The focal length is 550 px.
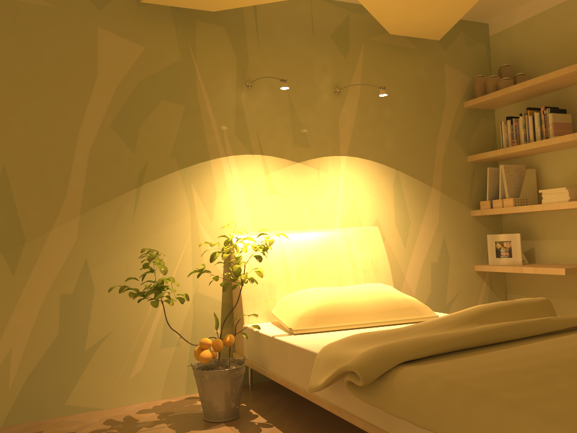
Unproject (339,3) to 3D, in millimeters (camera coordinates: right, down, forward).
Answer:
(342, -1416, 3635)

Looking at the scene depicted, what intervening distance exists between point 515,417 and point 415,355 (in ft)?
1.66

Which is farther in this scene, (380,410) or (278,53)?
(278,53)

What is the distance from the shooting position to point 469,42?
161 inches

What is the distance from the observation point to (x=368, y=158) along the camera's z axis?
3662 millimetres

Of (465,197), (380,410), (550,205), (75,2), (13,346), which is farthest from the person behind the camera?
(465,197)

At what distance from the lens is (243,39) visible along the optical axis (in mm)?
3329

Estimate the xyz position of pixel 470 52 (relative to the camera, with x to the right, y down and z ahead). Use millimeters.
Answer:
(1357, -1224, 4095)

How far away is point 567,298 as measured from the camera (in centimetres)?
365

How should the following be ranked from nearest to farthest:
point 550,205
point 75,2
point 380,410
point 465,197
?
point 380,410, point 75,2, point 550,205, point 465,197

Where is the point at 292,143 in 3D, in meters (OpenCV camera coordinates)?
(0.03, -0.46, 3.43)

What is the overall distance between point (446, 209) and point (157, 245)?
2068mm

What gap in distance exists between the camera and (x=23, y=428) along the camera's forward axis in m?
2.64

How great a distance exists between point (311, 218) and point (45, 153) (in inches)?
61.8

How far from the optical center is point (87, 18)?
9.68ft

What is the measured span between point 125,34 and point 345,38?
1.43 meters

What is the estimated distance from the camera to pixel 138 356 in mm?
2964

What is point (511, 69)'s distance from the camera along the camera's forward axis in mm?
3898

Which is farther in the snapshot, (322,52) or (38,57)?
(322,52)

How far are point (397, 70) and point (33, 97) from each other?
7.67 feet

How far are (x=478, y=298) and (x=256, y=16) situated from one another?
2.50 meters

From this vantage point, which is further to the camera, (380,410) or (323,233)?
(323,233)

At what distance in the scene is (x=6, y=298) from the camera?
271 cm
